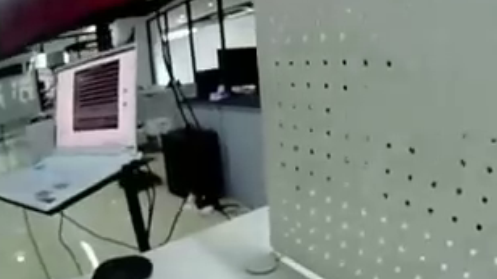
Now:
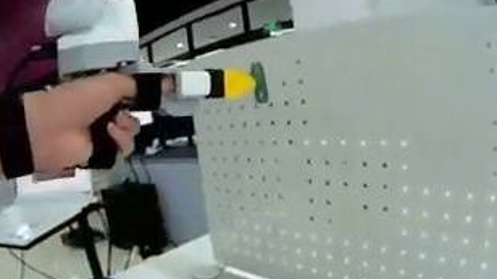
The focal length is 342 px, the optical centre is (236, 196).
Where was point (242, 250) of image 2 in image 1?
[299, 240]
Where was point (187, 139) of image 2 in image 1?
[254, 87]
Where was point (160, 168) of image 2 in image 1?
[224, 116]
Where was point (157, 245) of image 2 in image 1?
[216, 197]
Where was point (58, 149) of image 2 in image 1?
moved
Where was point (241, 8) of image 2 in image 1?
out of view
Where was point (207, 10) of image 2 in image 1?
out of view
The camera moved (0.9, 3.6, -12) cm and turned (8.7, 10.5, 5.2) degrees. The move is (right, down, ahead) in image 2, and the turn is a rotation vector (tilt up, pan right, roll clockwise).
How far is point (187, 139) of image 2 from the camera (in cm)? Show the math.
Match in image 1: (254, 87)
Lens distortion: small
Without the rotation = (254, 87) rotated by (-8.7, -10.5, -5.2) degrees = (184, 143)
Parallax in y = 143 - 139 = 4 px, too small to triangulate
Estimated depth ≈ 305.6 cm
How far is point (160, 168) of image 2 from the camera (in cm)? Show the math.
Match in image 1: (224, 116)
Lens distortion: small
Without the rotation = (224, 116) rotated by (-8.7, -10.5, -5.2) degrees = (156, 172)
Parallax in x = 156 - 160 = -4 px, too small to triangulate
Estimated depth ≈ 259.9 cm
